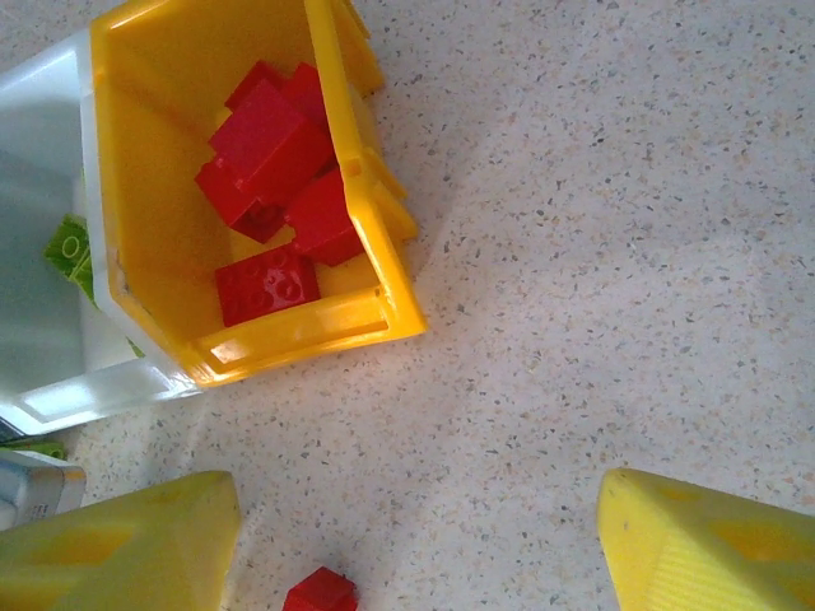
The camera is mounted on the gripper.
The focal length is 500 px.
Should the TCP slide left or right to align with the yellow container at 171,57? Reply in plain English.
The answer is left.
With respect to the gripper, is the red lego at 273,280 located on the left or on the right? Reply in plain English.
Left, that's it.
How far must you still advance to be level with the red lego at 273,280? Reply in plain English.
16.2 centimetres from the fingertips.
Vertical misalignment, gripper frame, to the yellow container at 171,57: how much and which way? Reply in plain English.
7.7 centimetres up in the tool frame.
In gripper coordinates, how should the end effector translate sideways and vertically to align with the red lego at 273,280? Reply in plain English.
Go 7.0 centimetres left and 2.5 centimetres down.
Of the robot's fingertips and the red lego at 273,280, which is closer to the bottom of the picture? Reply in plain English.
The robot's fingertips are nearer the bottom of the picture than the red lego at 273,280.
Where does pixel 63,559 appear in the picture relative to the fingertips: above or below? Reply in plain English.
In the picture, pixel 63,559 is below the fingertips.
